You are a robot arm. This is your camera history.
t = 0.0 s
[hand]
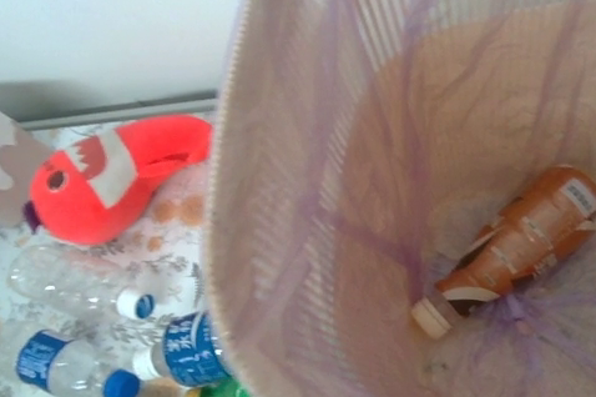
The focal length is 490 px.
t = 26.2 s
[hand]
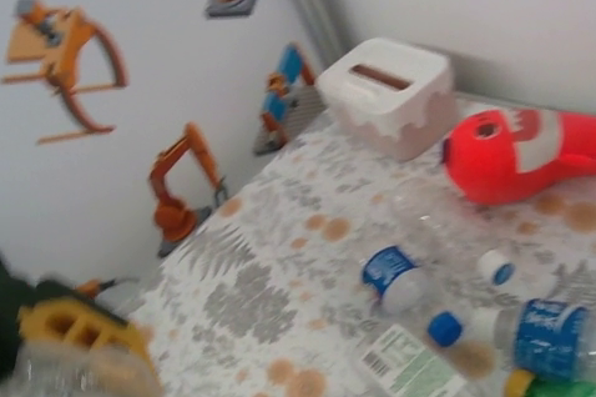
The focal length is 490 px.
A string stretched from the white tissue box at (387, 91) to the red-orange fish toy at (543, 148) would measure 0.232 m.
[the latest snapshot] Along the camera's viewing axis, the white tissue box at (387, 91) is 0.640 m out.
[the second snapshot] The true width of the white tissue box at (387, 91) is 0.170 m.
